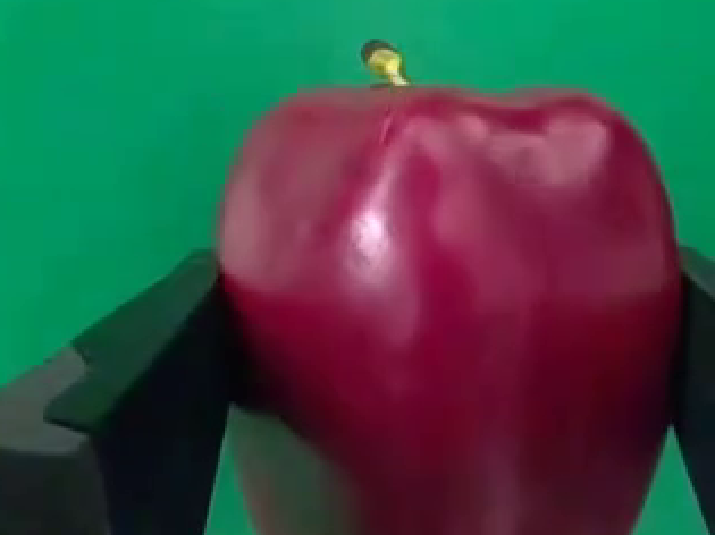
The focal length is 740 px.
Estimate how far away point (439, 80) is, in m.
0.165
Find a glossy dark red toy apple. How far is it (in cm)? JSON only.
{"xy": [448, 248], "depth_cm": 7.9}
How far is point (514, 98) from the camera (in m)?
0.089
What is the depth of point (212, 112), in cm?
15.5
